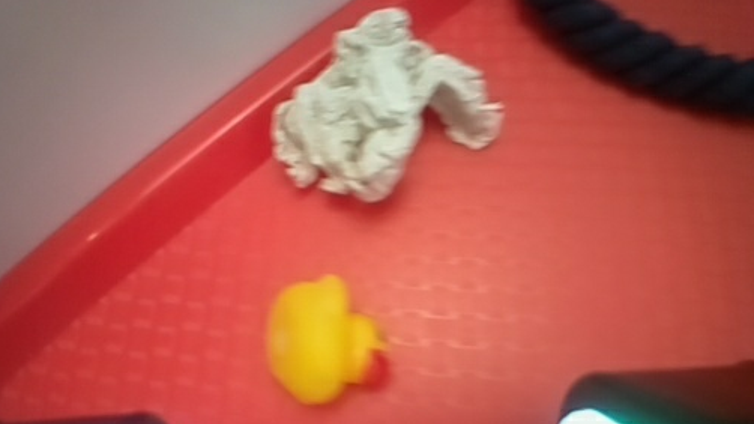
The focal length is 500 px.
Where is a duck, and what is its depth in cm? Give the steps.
Pixel: (317, 337)
Edges: (288, 288), (346, 386)
Span in the image = √((346 - 288)² + (386 - 288)²) = 114 px
True span ≈ 3.0 cm
Depth = focal length · true span / span in the image = 500 · 3.0 / 114 = 13.2 cm
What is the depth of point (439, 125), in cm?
16.1
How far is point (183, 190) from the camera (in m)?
0.153
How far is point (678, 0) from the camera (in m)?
0.170
